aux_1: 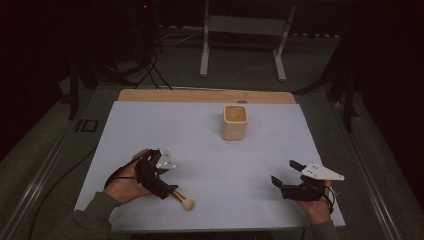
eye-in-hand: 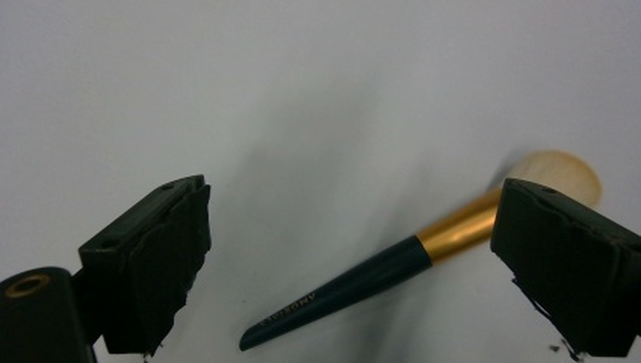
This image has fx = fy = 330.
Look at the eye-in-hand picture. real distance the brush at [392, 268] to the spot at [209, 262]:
10cm
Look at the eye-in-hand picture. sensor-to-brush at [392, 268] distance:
15cm
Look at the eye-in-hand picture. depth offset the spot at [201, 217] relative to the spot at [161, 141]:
-11cm
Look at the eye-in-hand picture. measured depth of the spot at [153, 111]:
20cm
